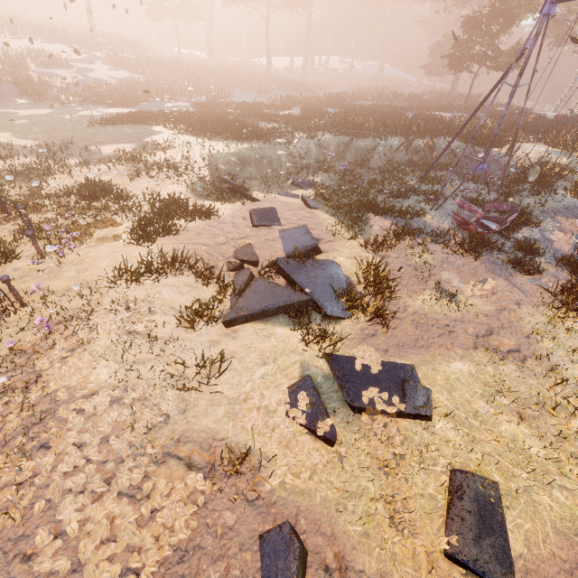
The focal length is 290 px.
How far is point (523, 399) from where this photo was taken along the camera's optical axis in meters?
5.02

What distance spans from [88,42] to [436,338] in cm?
6022

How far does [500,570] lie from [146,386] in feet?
17.1

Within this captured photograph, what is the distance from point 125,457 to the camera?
395 centimetres

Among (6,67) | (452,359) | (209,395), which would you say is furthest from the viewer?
(6,67)

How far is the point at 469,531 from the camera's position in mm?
3451

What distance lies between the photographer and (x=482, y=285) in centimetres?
811

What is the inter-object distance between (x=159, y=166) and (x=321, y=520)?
44.0 ft

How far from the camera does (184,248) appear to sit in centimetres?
807

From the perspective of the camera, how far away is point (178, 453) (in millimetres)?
4133

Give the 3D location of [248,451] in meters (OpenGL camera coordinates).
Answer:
(-0.54, -2.17, -3.87)

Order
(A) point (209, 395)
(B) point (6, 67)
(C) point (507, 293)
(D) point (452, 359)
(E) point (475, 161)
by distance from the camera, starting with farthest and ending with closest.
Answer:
(B) point (6, 67) → (E) point (475, 161) → (C) point (507, 293) → (D) point (452, 359) → (A) point (209, 395)

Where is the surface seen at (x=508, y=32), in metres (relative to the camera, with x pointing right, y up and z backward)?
(19.64, 22.97, -25.92)

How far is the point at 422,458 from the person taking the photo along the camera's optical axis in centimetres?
418

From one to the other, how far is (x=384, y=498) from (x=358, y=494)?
0.33 meters

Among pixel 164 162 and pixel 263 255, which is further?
pixel 164 162

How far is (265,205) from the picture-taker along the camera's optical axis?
11469mm

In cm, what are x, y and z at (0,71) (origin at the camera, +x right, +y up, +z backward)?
(-2456, 1848, -2459)

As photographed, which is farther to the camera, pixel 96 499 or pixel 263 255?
pixel 263 255

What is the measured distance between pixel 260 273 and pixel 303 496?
4930 mm

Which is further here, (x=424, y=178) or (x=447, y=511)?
(x=424, y=178)

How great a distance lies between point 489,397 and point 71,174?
15534mm

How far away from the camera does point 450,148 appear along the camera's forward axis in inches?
670
